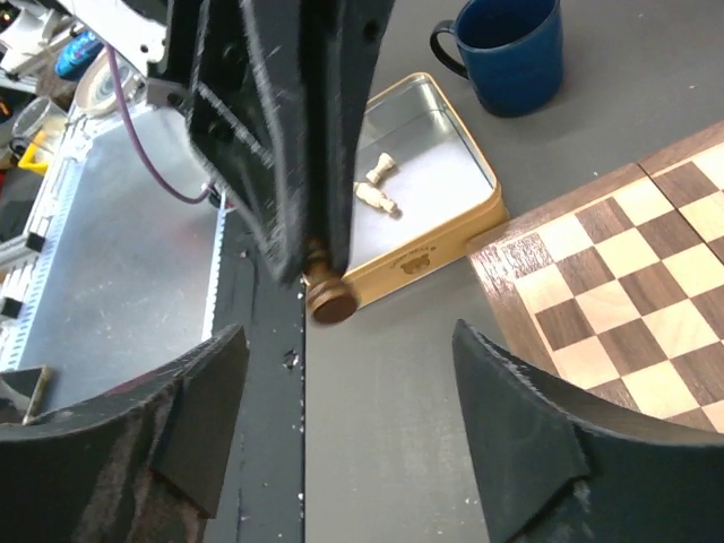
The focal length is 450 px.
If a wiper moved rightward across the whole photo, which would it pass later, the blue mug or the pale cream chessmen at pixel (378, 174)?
the blue mug

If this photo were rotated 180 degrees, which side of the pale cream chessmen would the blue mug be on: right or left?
left

